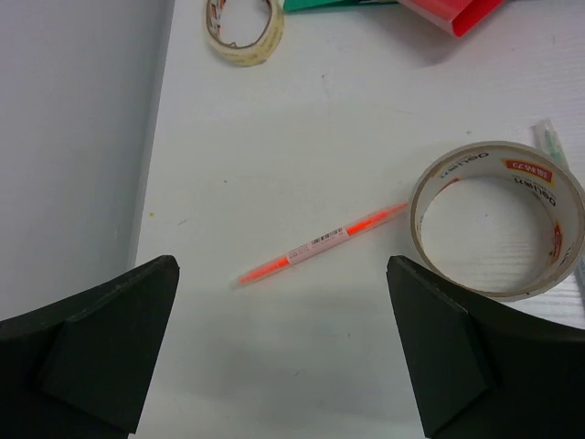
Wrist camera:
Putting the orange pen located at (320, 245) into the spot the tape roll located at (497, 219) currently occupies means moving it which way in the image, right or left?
Right.
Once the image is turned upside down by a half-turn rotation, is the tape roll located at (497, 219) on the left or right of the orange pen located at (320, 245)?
Left.
